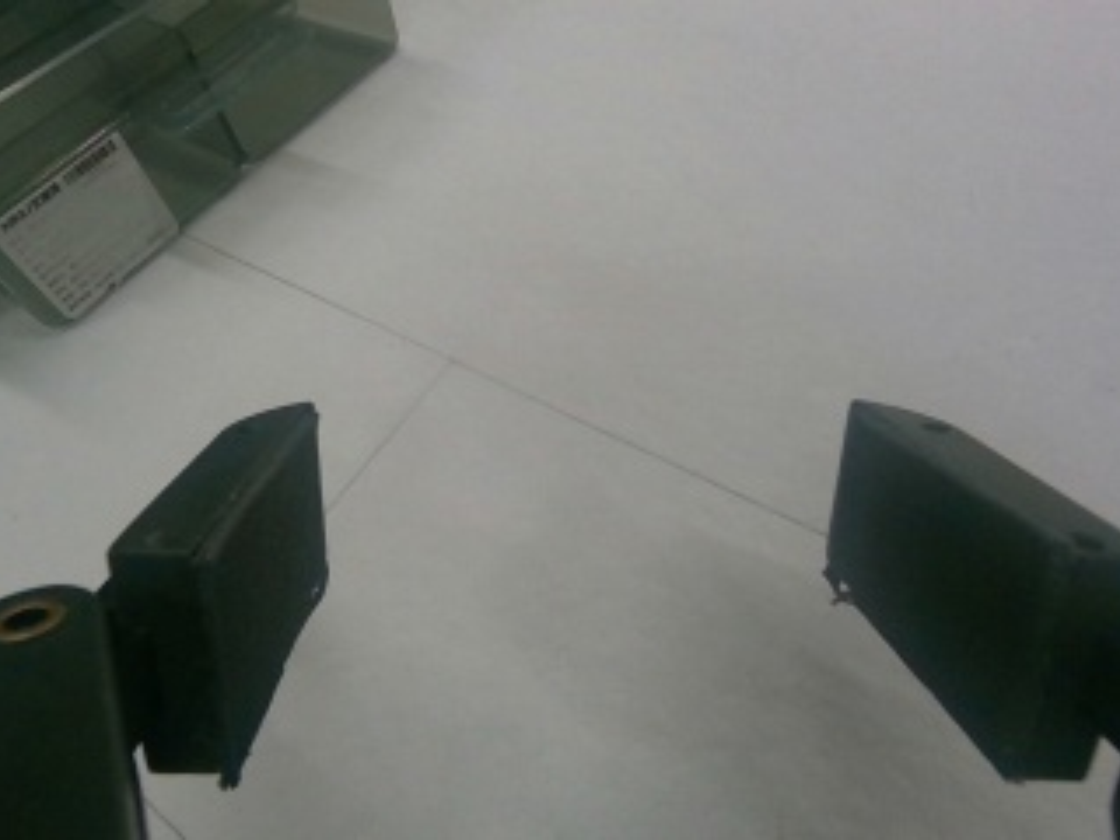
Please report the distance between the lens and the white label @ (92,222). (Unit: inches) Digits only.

6.6

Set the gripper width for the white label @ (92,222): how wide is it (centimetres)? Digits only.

3.3

